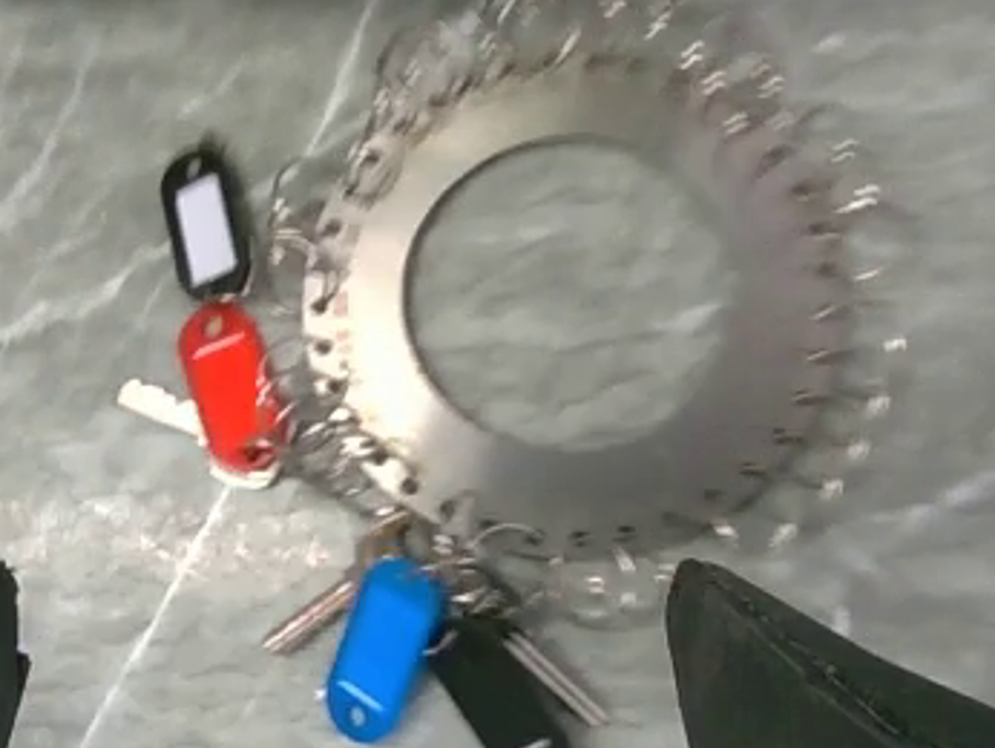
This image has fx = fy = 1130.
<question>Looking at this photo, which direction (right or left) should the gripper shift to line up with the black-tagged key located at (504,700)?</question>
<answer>right</answer>
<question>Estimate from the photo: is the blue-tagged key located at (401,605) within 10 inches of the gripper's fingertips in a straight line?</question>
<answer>Yes.</answer>
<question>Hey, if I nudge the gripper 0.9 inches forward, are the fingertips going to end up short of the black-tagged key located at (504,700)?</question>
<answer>Yes.</answer>
